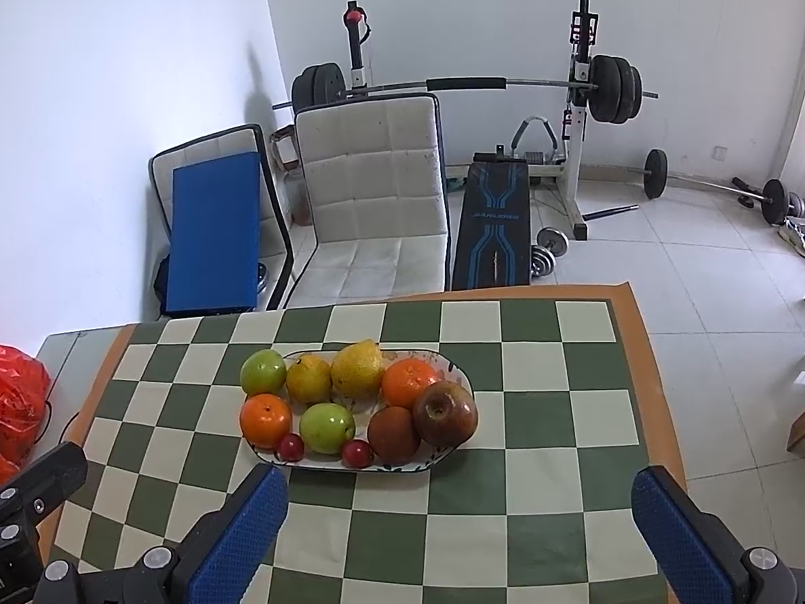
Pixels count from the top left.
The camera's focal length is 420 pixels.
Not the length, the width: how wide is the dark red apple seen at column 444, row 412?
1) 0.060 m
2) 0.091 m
1
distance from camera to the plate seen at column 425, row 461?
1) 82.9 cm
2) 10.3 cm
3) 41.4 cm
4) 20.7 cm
3
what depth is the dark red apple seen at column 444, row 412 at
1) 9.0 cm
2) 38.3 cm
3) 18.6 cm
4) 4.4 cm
2
